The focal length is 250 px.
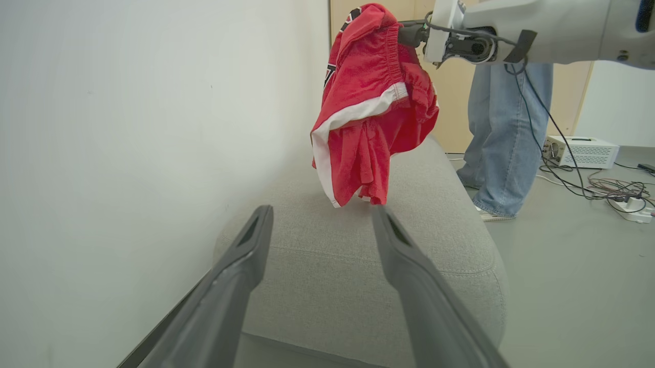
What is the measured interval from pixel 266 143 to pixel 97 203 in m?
0.705

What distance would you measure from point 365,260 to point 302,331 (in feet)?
0.637

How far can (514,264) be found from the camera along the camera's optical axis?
0.850 metres

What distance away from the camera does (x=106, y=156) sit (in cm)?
52.6

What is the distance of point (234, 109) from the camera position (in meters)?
0.905

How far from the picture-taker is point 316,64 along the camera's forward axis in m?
1.618

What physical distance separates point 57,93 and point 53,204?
20.9 centimetres

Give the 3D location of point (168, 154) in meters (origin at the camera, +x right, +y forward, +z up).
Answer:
(-0.432, 0.672, 0.112)

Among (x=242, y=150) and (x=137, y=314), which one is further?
(x=242, y=150)

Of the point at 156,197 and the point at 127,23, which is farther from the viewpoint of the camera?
the point at 156,197

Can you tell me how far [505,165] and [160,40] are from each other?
4.110 feet

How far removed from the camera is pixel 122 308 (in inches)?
22.92

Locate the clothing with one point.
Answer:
(369, 112)

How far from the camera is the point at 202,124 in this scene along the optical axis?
773 millimetres

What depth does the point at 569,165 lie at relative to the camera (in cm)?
162.3

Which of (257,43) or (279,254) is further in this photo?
(257,43)

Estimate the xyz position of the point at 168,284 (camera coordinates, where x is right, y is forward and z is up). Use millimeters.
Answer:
(-457, 705, -259)

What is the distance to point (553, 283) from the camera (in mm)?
759
